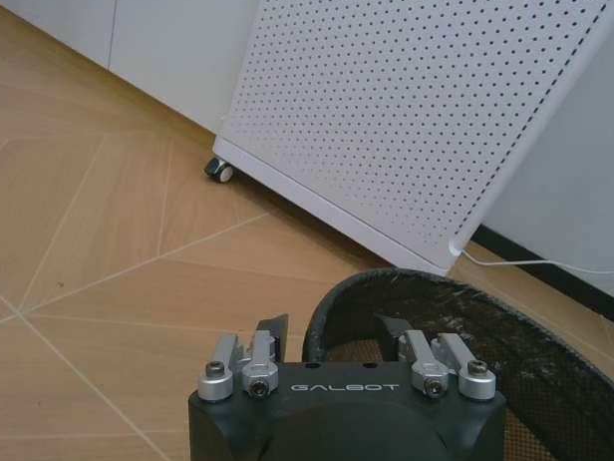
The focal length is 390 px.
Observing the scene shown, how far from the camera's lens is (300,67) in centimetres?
72.8

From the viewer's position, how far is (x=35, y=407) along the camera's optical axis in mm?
372

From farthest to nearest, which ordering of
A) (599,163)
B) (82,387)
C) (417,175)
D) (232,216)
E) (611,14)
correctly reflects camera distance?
(599,163) > (232,216) > (417,175) > (611,14) > (82,387)

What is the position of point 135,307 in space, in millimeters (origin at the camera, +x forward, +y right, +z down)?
(514, -225, 102)

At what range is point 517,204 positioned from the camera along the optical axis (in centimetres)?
110.2

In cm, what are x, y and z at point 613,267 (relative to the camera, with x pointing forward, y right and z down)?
(102.8, 82.0, 10.0)

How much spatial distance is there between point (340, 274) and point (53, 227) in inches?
19.10

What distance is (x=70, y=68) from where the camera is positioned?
1144 millimetres

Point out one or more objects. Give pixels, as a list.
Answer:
- trash bin (510, 342)

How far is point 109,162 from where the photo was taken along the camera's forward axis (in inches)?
31.38

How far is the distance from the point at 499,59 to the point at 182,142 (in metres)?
0.737

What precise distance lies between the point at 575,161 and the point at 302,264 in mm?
795

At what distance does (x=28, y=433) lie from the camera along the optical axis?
0.353 metres

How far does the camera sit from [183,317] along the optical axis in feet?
1.743

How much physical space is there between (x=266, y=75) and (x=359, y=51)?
0.631 ft

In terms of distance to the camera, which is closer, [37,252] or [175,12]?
[37,252]

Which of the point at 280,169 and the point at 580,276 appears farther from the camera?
the point at 580,276

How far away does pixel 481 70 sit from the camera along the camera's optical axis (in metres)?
0.592
